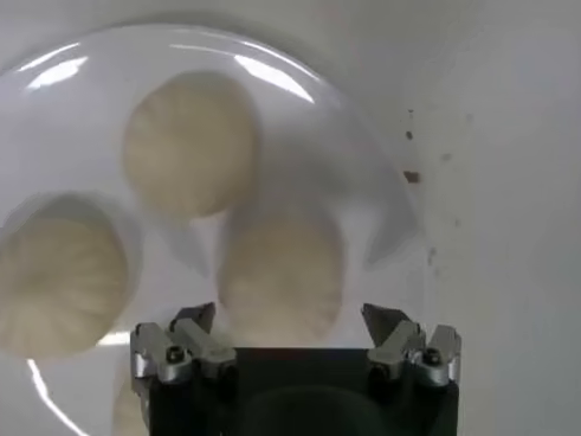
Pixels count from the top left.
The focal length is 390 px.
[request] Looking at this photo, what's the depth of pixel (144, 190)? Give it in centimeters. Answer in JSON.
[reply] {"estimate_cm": 23.8}
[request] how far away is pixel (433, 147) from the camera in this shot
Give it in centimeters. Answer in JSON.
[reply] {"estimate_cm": 27.9}
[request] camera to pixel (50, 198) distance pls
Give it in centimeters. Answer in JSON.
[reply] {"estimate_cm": 23.1}
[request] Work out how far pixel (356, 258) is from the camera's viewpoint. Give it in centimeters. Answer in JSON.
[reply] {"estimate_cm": 26.5}
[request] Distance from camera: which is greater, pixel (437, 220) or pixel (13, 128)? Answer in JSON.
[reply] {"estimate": "pixel (437, 220)"}
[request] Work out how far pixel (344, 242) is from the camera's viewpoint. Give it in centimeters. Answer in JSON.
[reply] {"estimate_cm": 26.3}
